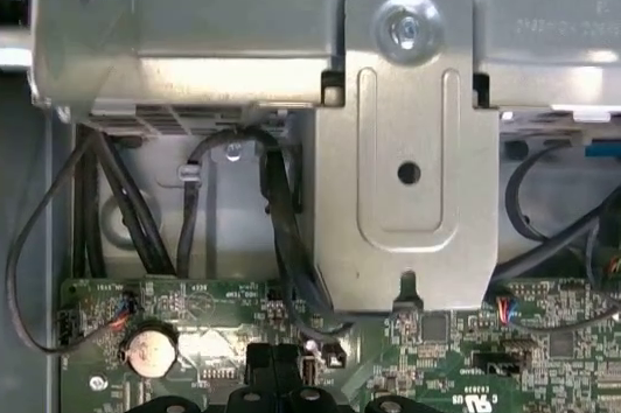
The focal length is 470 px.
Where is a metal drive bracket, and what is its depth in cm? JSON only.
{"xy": [406, 161], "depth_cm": 11.8}
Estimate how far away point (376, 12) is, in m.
0.12
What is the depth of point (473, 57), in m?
0.12
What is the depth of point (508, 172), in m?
0.21
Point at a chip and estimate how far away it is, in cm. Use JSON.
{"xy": [432, 323], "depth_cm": 20.2}
